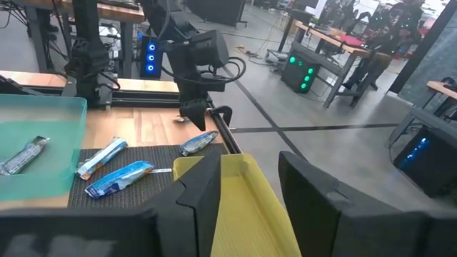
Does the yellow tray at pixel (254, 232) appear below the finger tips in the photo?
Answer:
yes
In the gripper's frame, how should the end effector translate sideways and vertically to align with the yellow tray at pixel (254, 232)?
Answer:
0.041 metres to the right, 0.298 metres down
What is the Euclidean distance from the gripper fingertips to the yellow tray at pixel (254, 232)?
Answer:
~0.395 metres
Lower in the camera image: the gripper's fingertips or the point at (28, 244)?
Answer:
the point at (28, 244)
